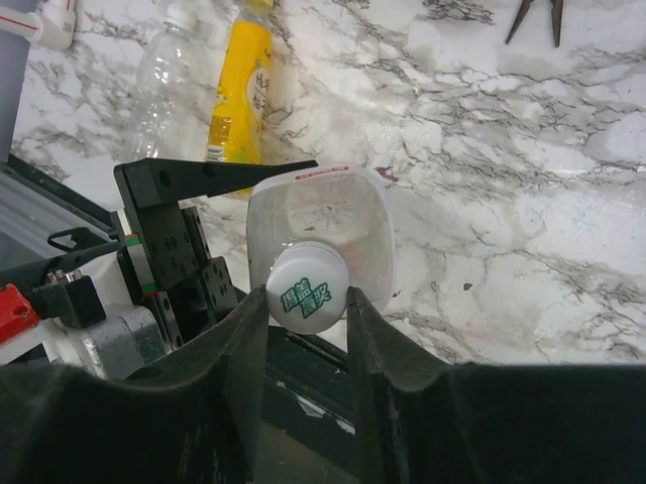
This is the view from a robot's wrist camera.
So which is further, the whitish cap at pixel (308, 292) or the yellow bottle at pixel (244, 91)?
the yellow bottle
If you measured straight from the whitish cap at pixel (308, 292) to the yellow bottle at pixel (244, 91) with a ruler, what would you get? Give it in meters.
about 0.306 m
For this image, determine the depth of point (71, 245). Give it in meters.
about 0.558 m
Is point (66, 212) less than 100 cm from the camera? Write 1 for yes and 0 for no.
1
